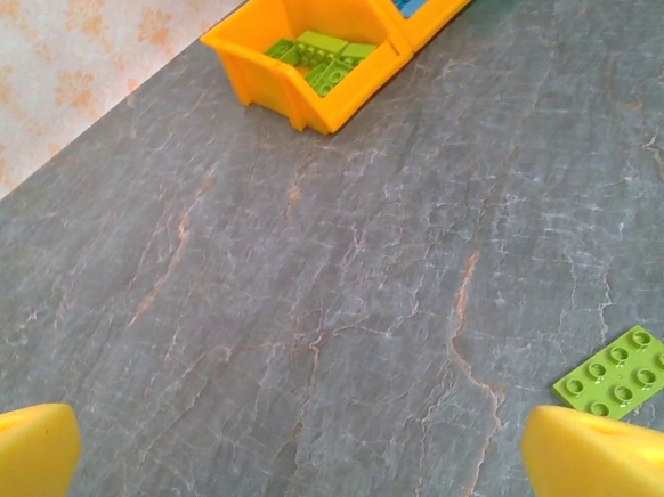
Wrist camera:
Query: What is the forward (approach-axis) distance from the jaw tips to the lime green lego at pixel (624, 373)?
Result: about 0.130 meters
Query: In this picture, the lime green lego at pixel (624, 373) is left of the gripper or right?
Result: right
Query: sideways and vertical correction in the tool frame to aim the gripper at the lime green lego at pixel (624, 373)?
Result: 0.182 meters to the right, then 0.093 meters down
